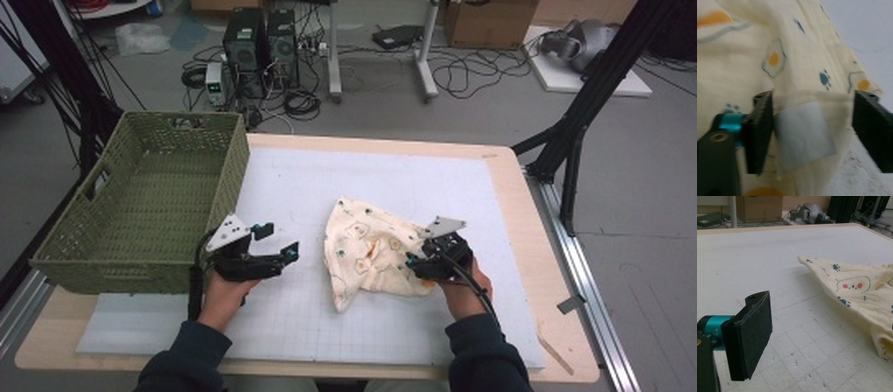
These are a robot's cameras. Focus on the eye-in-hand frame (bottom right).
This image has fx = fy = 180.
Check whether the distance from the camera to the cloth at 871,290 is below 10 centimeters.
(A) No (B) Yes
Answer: (A) No
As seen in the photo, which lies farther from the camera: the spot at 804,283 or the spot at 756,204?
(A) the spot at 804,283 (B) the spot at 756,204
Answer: (B) the spot at 756,204
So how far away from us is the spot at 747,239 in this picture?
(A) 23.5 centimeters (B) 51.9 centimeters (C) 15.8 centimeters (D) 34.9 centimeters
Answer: (D) 34.9 centimeters
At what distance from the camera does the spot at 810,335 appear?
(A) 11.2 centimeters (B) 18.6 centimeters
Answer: (B) 18.6 centimeters
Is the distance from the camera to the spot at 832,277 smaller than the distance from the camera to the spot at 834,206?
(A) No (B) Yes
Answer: (B) Yes
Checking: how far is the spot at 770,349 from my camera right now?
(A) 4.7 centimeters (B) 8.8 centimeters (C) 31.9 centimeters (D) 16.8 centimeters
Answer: (D) 16.8 centimeters
